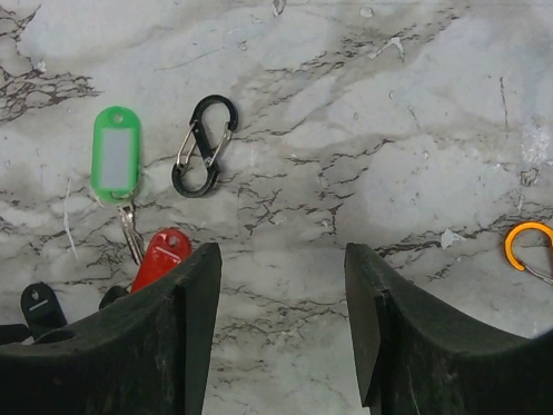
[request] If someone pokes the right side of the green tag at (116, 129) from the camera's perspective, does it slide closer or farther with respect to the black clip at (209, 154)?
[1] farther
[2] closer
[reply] 1
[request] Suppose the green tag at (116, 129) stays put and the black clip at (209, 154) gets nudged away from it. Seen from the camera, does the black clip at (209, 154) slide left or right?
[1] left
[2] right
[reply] 2
